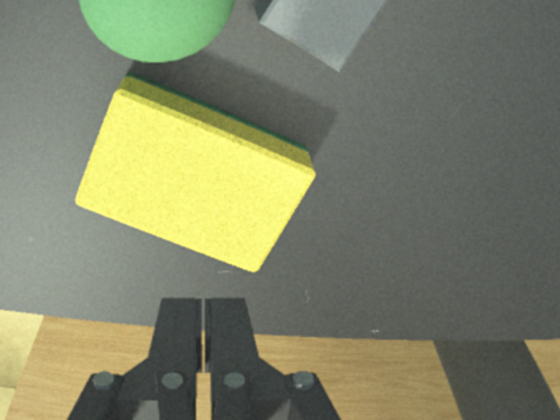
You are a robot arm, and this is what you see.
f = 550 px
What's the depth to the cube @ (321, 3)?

Roughly 18.2cm from the viewpoint.

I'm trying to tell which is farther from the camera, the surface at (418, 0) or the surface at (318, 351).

Probably the surface at (318, 351).

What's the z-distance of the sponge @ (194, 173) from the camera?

Roughly 21.9cm from the viewpoint.

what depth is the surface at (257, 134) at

That's 22.8cm.

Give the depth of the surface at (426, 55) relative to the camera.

About 23.0cm.

